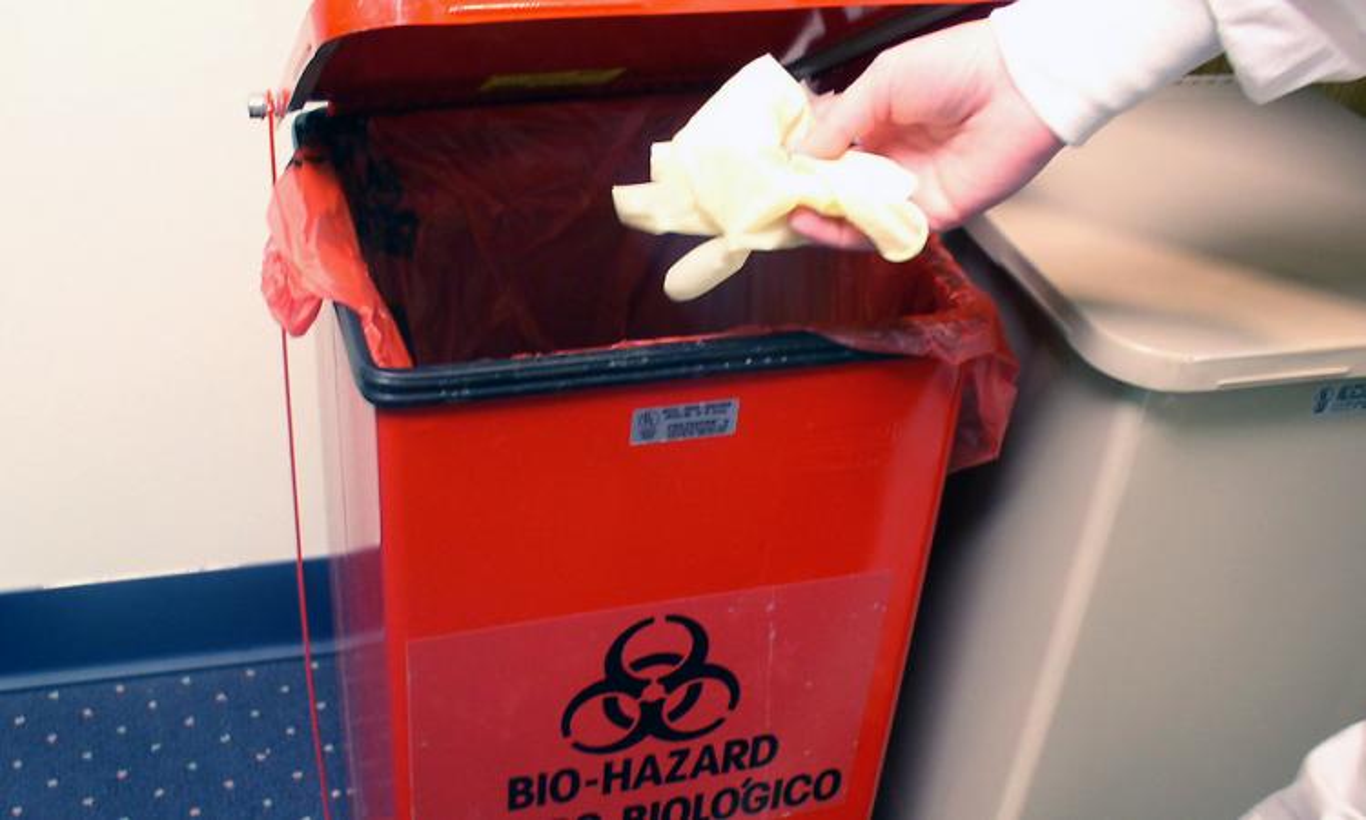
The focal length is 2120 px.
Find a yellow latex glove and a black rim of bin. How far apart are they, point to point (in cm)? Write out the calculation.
Yellow latex glove: pixel (762, 183), depth ~ 130.2 cm
Black rim of bin: pixel (583, 365), depth ~ 135.9 cm
Gap in the image plane ~ 15.8 cm
Depth gap = 135.9 - 130.2 = 5.7 cm
Straight-line distance = sqrt(gap in the image plane**2 + depth gap**2) = sqrt(15.8**2 + 5.7**2) = 16.8 cm
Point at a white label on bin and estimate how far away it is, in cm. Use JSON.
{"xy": [683, 421], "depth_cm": 141.6}
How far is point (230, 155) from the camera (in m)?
1.89
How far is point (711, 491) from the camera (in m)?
1.46
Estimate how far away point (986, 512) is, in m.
1.65
